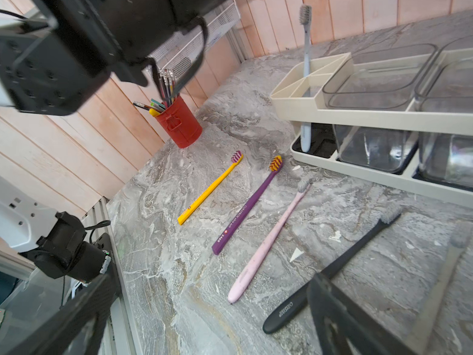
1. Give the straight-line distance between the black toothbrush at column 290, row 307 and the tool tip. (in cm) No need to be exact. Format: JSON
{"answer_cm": 16}
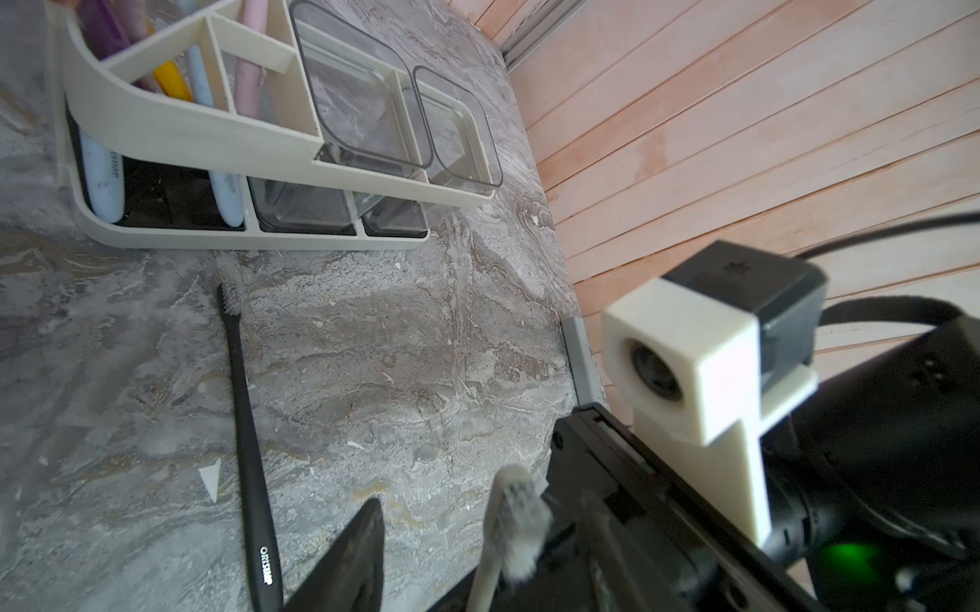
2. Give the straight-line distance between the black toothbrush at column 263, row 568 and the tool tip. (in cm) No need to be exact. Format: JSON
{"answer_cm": 17}
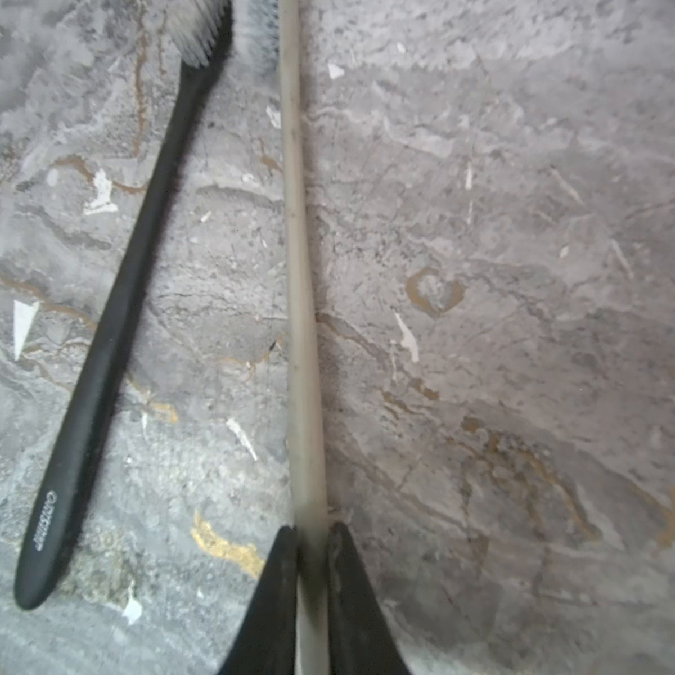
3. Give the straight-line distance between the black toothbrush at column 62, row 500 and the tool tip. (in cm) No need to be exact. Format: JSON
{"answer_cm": 8}
